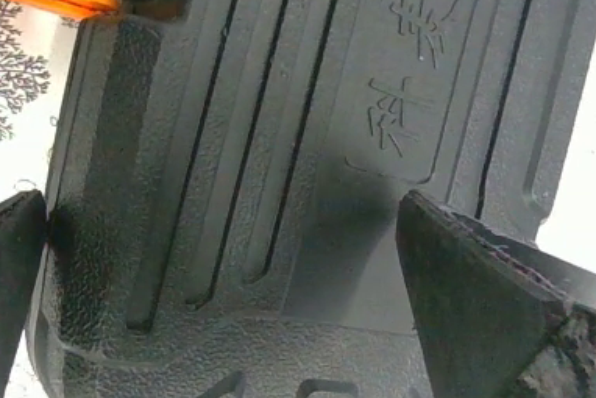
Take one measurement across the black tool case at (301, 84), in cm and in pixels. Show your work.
Actual size ≈ 13.6 cm
Opposite edges: (83, 28), (565, 152)
Size in pixels = sqrt((565 - 83)^2 + (152 - 28)^2) = 498 px
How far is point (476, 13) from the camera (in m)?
0.155
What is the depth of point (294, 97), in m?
0.137
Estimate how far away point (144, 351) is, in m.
0.127
